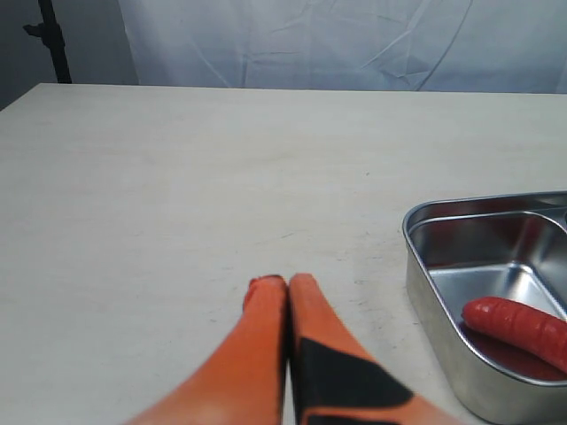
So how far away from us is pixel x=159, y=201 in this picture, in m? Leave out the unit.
0.433
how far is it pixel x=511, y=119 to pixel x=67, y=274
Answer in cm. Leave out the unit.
54.9
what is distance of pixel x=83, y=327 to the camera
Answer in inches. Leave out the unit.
12.3
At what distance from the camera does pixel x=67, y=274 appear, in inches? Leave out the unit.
13.9
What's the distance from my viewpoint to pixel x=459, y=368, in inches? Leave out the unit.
10.2
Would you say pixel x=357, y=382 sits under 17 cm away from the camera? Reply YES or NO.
YES
